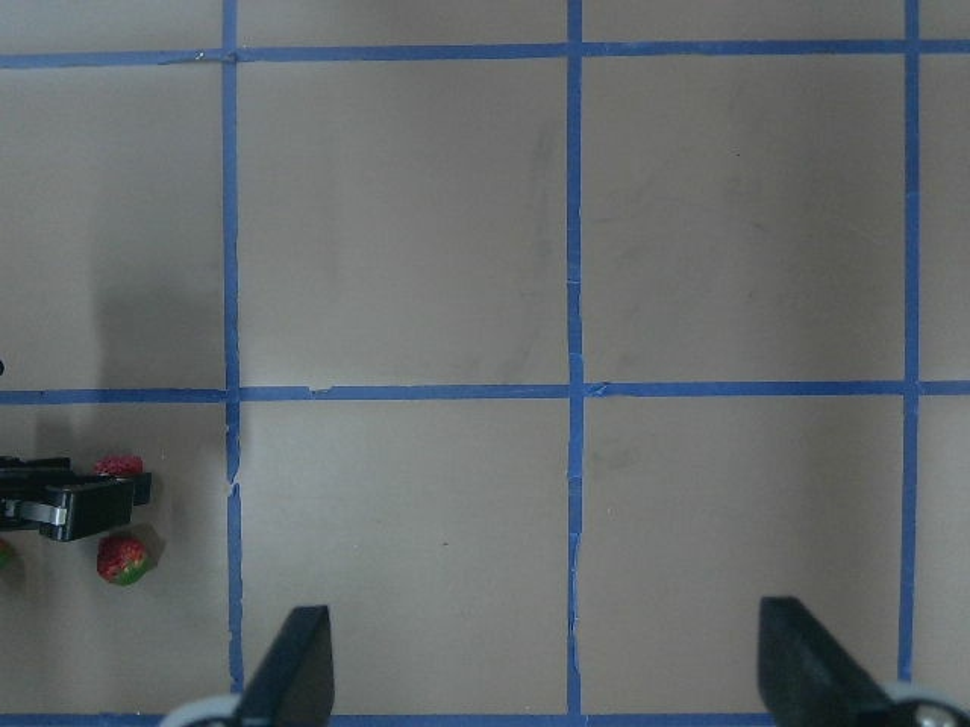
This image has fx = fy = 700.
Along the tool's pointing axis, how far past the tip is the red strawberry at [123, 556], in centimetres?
About 30.8 centimetres along the axis.

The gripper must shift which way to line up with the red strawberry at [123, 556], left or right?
Left!

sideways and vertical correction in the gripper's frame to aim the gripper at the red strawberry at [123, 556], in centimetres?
The gripper should go 26.5 centimetres to the left and 10.6 centimetres down.

